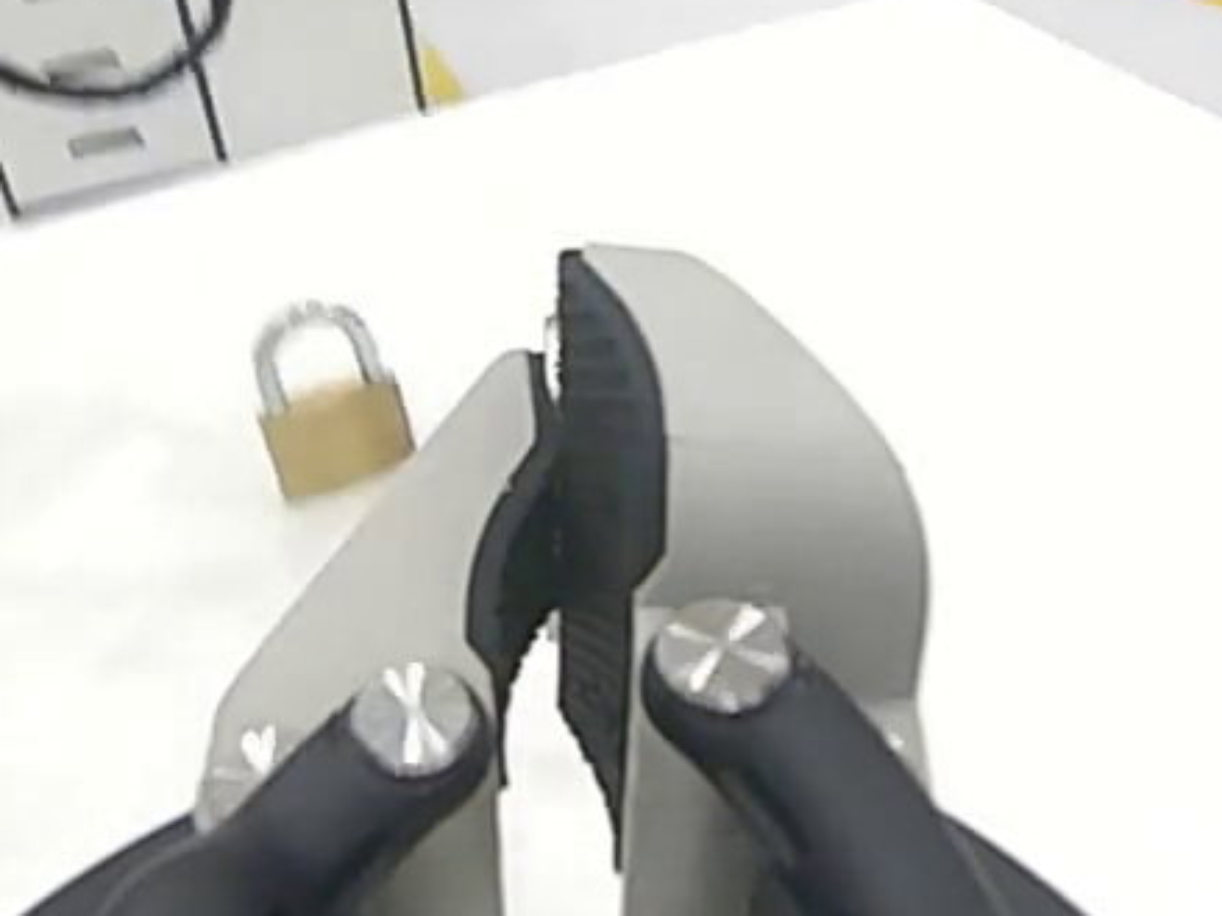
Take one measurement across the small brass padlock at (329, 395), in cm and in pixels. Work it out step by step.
True span ≈ 4.5 cm
Edge pixels: (257, 419), (395, 374)
Apparent span = √((395 - 257)² + (419 - 374)²) = 145 px
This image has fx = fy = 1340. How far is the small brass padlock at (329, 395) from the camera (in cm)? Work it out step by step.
Depth = focal length · true span / apparent span = 1340 · 4.5 / 145 = 41.6 cm
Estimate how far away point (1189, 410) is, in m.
0.389
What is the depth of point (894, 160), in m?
0.565
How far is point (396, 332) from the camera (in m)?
0.511
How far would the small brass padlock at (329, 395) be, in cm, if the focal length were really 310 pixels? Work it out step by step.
Depth = focal length · true span / apparent span = 310 · 4.5 / 145 = 9.6 cm
